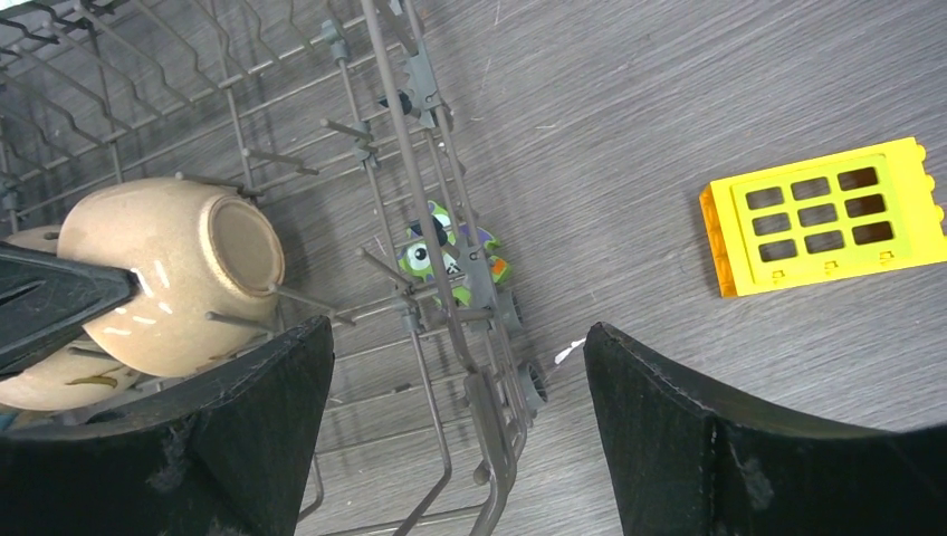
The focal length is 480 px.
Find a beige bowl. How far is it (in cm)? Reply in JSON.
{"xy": [172, 229], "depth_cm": 23.4}
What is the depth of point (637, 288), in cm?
29.7
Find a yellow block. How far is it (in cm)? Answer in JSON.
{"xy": [826, 218], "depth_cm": 24.5}
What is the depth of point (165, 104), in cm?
39.8
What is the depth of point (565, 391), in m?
0.303
